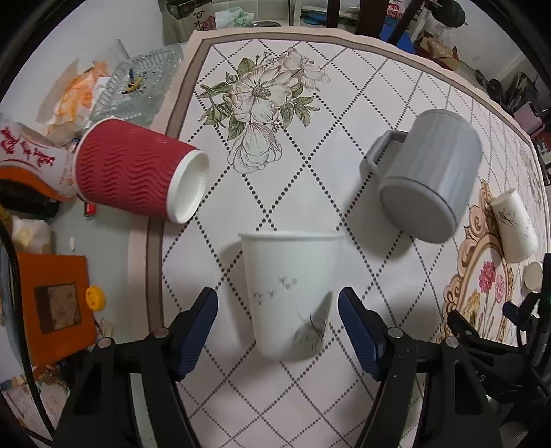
How far into the scene is the white paper cup at column 289, row 293, counting from the camera in cm? A rough figure will do.

12 cm

I want to know how far the grey mug at column 430, row 172 is from the camera. (in cm) A rough figure will do.

11 cm

Please tell me the depth of the spot at pixel column 268, row 240 as seen from the camera. (in cm) A rough figure will do.

11 cm

